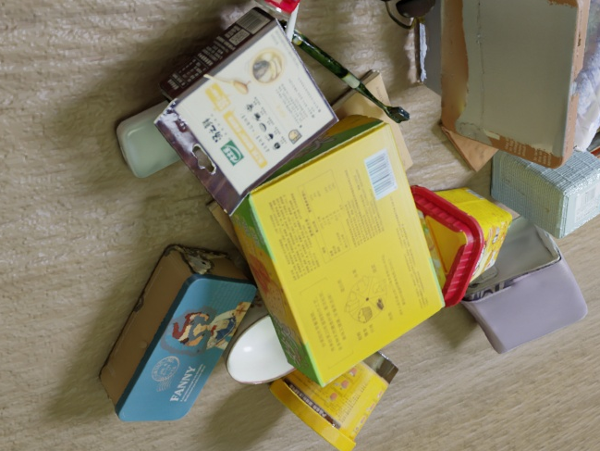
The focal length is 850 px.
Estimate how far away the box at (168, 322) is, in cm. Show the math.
Edge pixels: (221, 251), (124, 421)
Physical span across the line of sight ≈ 18.8 cm
Span in the image = √((221 - 124)² + (421 - 251)²) = 196 px
Depth = focal length × physical span / span in the image = 850 × 18.8 / 196 = 81.5 cm
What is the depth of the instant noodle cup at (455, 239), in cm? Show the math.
Edge pixels: (450, 188), (450, 306)
Physical span across the line of sight ≈ 13.5 cm
Span in the image = 306 - 188 = 118 px
Depth = focal length × physical span / span in the image = 850 × 13.5 / 118 = 97.2 cm
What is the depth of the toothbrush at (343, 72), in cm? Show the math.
Edge pixels: (291, 35), (406, 121)
Physical span across the line of sight ≈ 13.3 cm
Span in the image = √((406 - 291)² + (121 - 35)²) = 144 px
Depth = focal length × physical span / span in the image = 850 × 13.3 / 144 = 78.5 cm
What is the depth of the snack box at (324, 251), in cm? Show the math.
Edge pixels: (306, 149), (387, 345)
Physical span across the line of sight ≈ 20.1 cm
Span in the image = √((387 - 306)² + (345 - 149)²) = 212 px
Depth = focal length × physical span / span in the image = 850 × 20.1 / 212 = 80.6 cm
